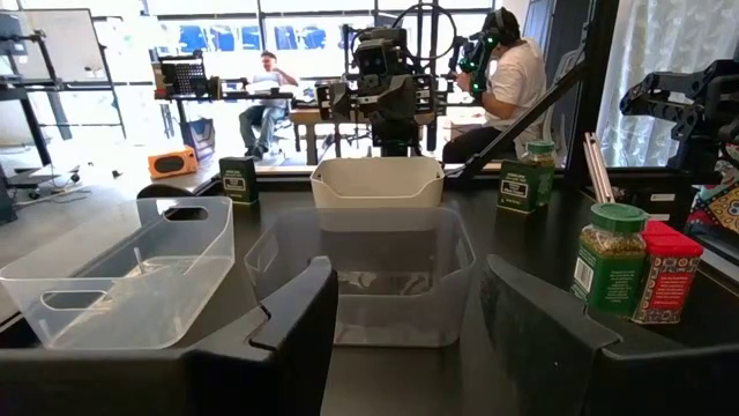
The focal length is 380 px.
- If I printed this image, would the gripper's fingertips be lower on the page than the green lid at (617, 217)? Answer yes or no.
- Yes
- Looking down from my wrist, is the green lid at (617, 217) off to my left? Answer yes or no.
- No
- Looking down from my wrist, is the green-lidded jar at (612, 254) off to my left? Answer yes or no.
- No
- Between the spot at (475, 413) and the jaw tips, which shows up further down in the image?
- The spot at (475, 413)
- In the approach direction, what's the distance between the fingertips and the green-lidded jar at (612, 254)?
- 0.221m
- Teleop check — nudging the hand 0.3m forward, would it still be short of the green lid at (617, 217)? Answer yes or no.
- No
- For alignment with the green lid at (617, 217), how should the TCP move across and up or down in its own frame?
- Right by 0.219m and down by 0.068m
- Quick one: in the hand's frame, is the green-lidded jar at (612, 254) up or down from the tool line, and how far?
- Down by 0.102m
